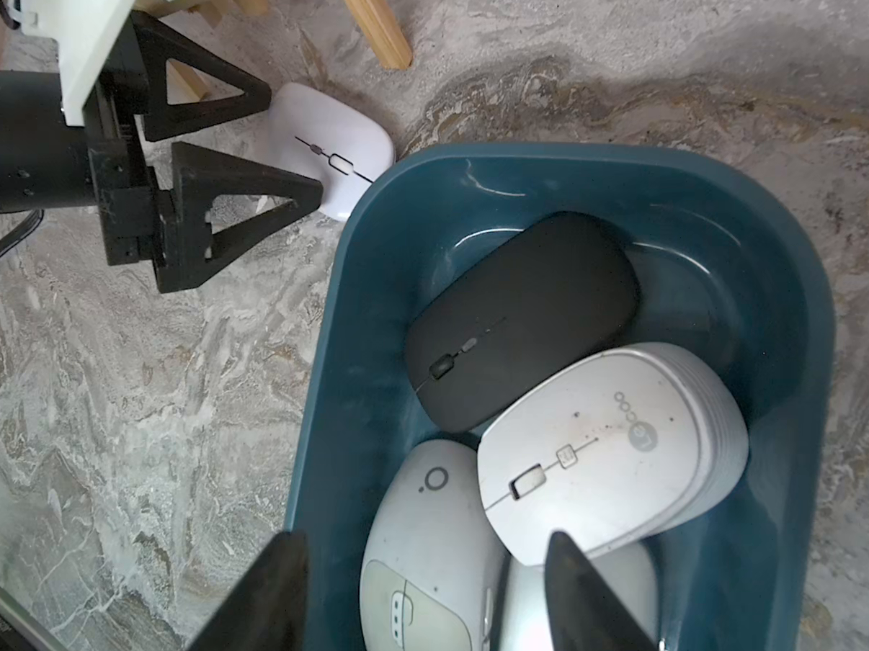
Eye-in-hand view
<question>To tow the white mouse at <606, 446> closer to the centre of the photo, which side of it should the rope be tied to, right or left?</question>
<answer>left</answer>
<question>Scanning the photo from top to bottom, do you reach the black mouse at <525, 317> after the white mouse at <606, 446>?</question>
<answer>no</answer>
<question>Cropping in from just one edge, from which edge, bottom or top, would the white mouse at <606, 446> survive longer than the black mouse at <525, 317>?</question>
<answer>top</answer>
